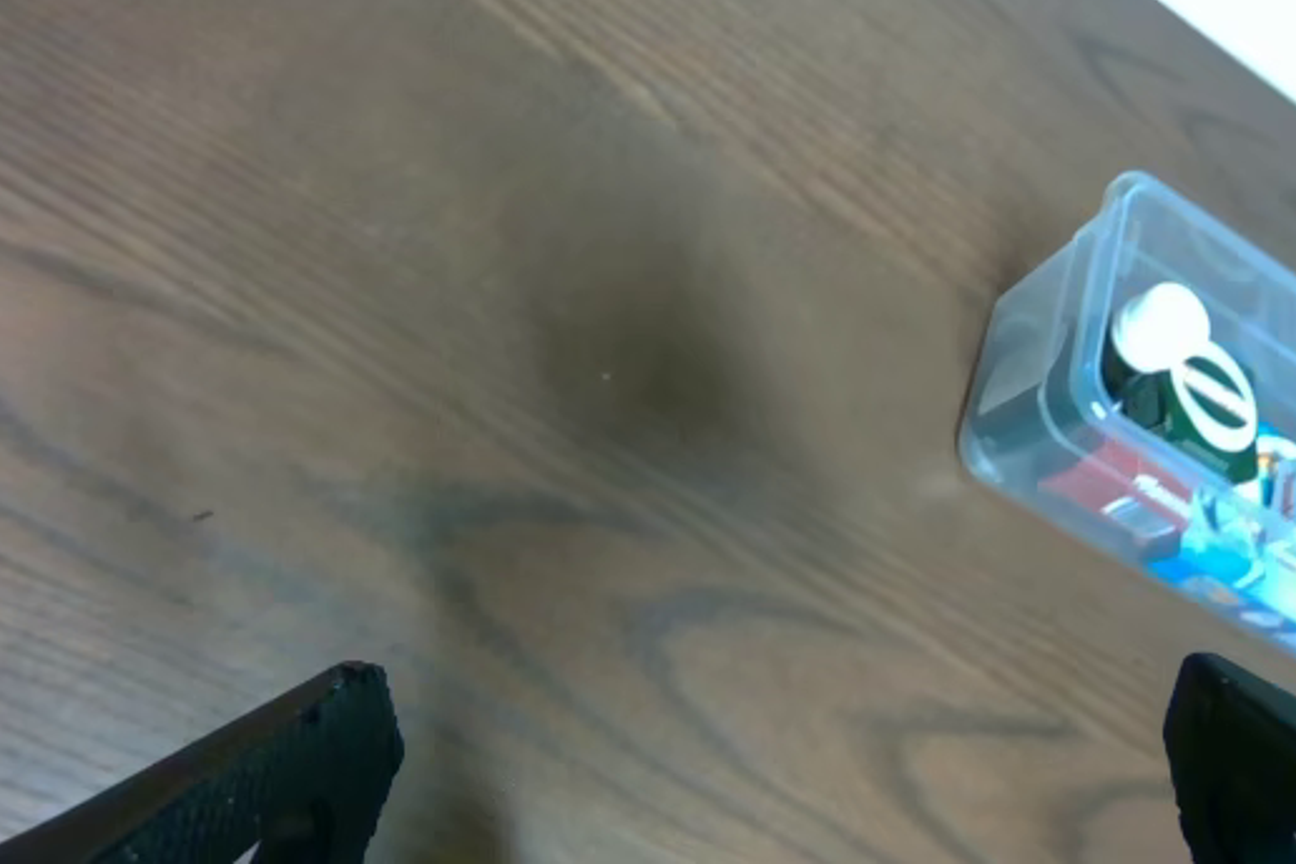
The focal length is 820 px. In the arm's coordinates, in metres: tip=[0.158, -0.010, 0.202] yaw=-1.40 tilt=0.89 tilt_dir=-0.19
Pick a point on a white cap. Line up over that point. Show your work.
White cap: at (1161, 325)
Spot straight below the gripper: (505, 711)
Error right in the picture: about 0.210 m
Error up in the picture: about 0.140 m
Picture right, in the arm's axes = (cos(yaw), sin(yaw)) = (cos(-1.40), sin(-1.40)) = (0.170, -0.985)
Picture up, in the arm's axes = (-sin(yaw), cos(yaw)) = (0.985, 0.170)
Move = error right * picture right + error up * picture up = 0.210 * (0.170, -0.985) + 0.140 * (0.985, 0.170) = (0.174, -0.183) m
Goal = tip + move = (0.158, -0.010) + (0.174, -0.183) = (0.332, -0.193) m
Length of the move = sqrt(0.174^2 + (-0.183)^2) = 0.253 m
Lined up already (within 0.02 m)? 0.253 >= 0.02, so no
